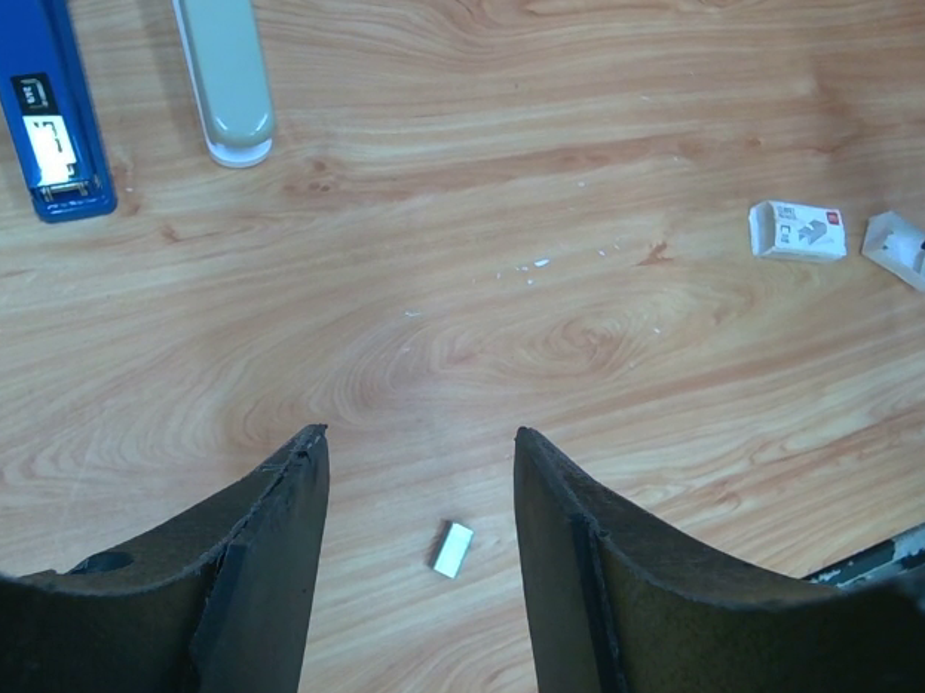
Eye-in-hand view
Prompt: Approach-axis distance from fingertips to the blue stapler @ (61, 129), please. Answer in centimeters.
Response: I'd say 14.4 centimeters.

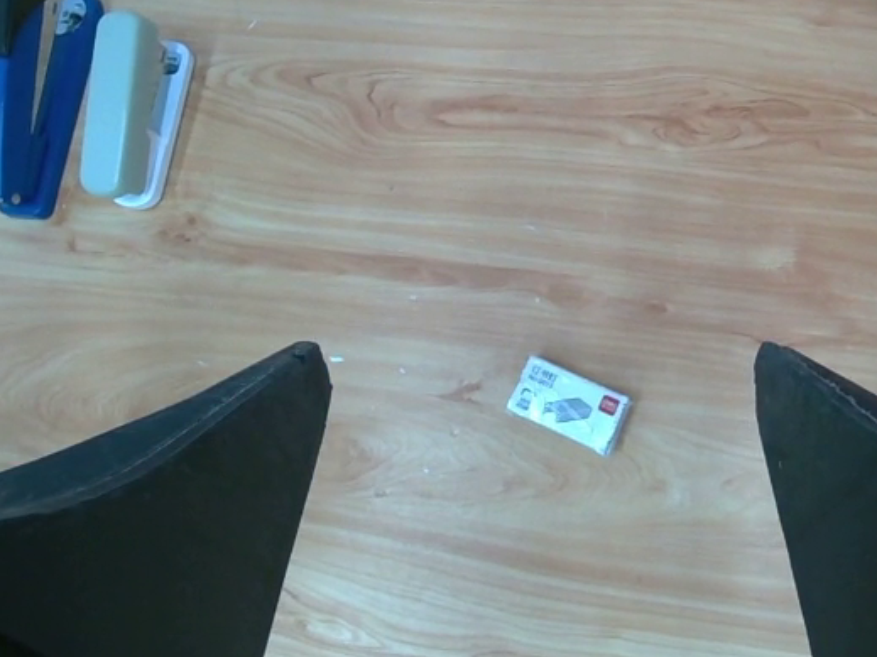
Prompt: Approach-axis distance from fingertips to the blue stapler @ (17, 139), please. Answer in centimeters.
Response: I'd say 24.6 centimeters.

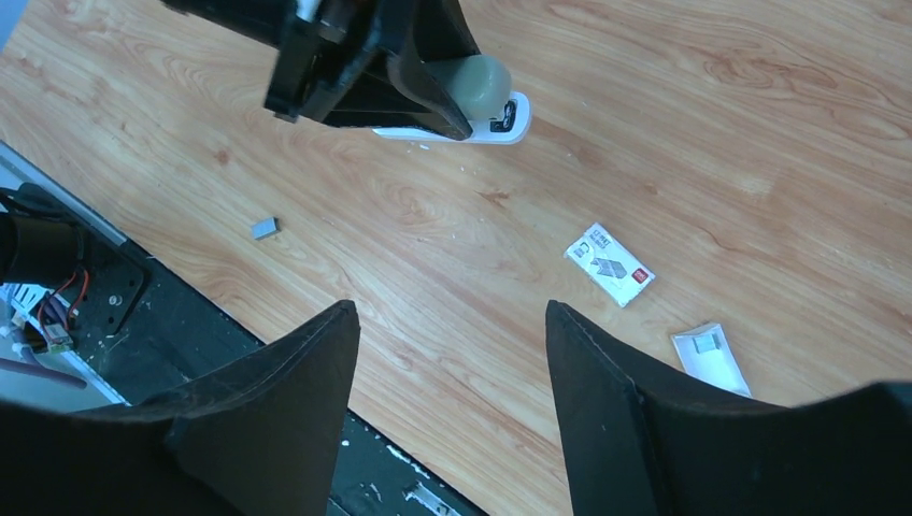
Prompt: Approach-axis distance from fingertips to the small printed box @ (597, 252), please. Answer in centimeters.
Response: I'd say 12.2 centimeters.

